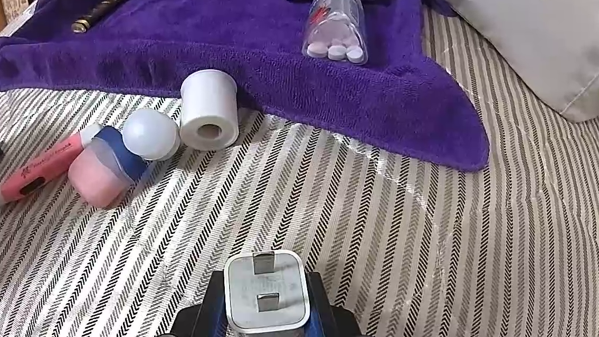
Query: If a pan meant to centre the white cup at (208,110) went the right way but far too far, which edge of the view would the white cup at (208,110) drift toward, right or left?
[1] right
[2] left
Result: 1
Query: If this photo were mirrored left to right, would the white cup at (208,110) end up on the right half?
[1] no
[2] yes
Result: 2
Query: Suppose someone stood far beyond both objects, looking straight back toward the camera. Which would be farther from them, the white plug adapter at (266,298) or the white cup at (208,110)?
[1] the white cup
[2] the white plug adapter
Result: 2
